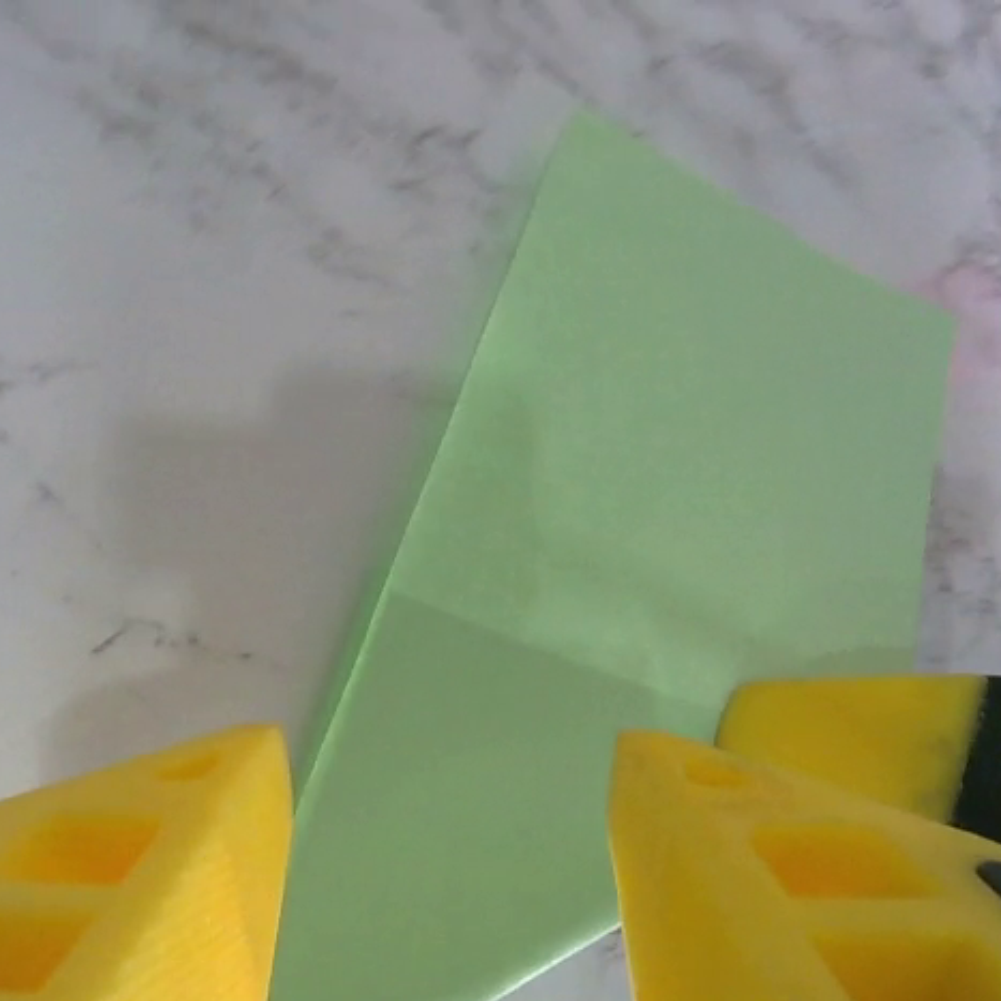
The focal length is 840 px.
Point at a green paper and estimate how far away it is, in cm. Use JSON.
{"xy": [671, 509], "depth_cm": 16.4}
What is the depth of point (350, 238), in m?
0.146
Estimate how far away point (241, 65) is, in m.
0.135
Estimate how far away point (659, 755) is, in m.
0.082
